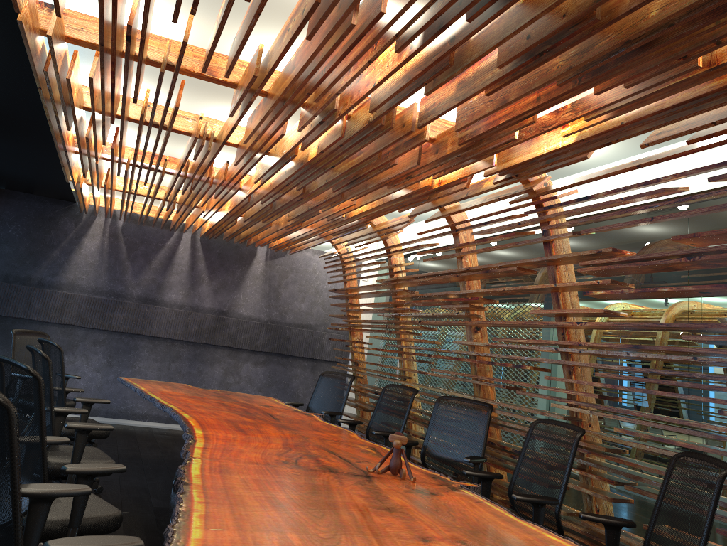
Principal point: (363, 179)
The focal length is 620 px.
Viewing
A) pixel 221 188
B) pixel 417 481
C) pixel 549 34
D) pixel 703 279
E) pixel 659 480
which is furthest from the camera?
pixel 221 188

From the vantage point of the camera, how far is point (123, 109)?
447 cm

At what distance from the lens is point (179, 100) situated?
4274mm

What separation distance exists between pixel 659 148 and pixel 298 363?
6.88m

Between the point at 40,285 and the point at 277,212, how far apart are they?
4.27 metres

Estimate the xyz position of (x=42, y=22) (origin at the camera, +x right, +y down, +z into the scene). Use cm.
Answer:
(-196, -96, 380)

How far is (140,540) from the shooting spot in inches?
77.9

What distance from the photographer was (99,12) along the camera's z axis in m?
3.09

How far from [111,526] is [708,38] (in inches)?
137

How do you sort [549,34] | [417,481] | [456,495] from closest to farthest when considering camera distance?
1. [549,34]
2. [456,495]
3. [417,481]

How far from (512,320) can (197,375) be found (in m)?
5.20

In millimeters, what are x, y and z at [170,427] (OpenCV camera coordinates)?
(-2899, 3714, 9331)

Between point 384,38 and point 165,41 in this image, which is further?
point 165,41

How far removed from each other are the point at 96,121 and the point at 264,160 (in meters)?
1.50

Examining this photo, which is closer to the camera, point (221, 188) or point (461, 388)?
point (221, 188)

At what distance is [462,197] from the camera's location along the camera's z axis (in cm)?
543

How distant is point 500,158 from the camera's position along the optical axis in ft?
15.5

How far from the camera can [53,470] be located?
3.84m

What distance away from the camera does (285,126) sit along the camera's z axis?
4.54 meters

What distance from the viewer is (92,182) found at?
7114 mm

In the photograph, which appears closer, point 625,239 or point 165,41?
point 165,41

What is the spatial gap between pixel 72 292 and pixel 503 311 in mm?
6271

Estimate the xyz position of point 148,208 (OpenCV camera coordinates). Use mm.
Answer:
(-2884, 391, 8360)
